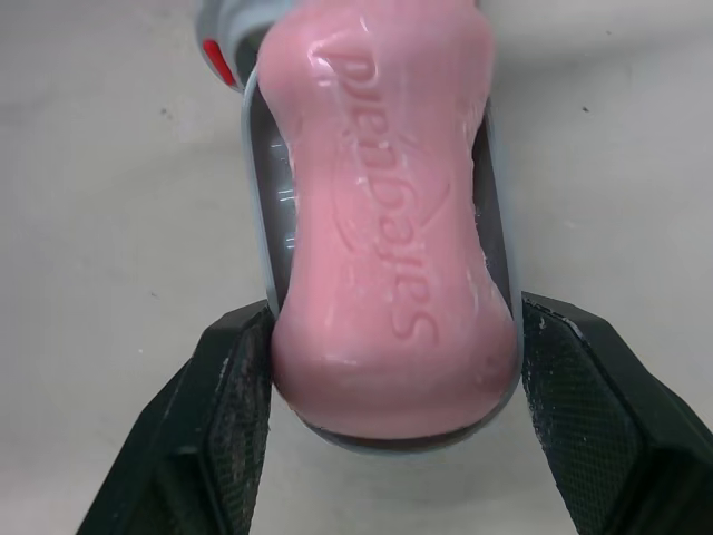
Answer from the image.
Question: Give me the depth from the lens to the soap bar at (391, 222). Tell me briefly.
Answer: 7.7 cm.

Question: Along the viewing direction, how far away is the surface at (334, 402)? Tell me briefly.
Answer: It's about 7.8 cm away.

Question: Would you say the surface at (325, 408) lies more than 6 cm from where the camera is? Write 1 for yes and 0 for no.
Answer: 1

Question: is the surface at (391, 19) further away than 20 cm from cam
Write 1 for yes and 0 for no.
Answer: 0

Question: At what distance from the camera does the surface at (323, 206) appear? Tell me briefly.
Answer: It's 8.0 cm away.

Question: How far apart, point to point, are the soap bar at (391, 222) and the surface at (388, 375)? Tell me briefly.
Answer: It comes to 2.6 cm.

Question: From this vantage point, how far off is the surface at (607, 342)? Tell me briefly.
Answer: Roughly 7.1 cm.

